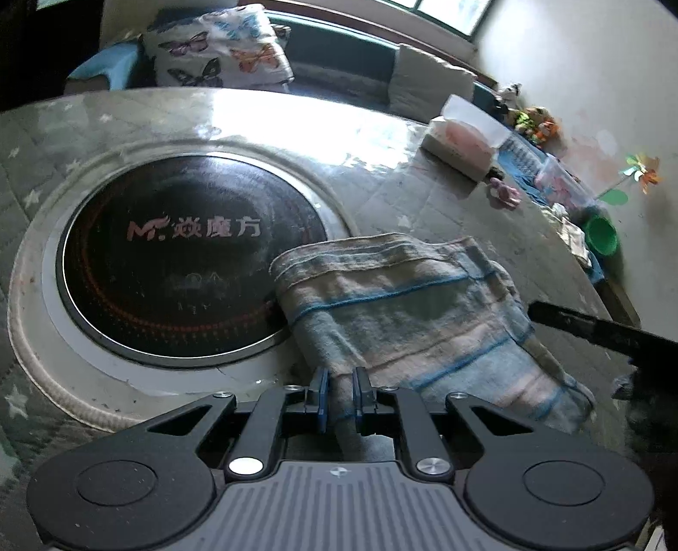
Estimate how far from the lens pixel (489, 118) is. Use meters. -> 0.459 m
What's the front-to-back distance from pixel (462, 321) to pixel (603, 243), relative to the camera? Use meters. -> 1.185 m
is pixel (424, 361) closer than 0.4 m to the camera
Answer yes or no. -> Yes
